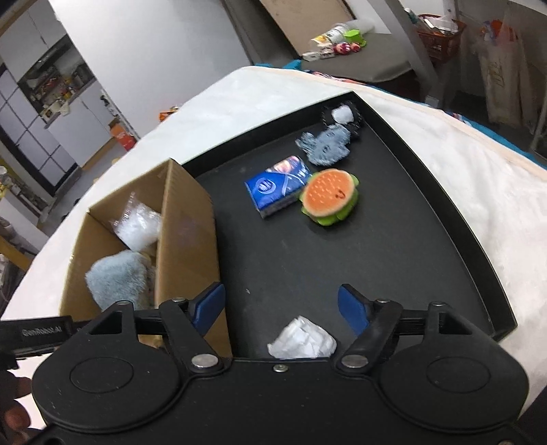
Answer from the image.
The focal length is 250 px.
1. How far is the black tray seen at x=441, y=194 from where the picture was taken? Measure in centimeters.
18.7 centimetres
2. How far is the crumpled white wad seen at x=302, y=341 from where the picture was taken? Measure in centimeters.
16.5 centimetres
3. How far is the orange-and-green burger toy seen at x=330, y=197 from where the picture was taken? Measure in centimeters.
22.0 centimetres
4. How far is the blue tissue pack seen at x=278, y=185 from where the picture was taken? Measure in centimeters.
25.7 centimetres
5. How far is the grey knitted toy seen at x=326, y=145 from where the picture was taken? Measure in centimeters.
26.9 centimetres
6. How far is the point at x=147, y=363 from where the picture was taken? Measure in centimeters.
5.0 centimetres
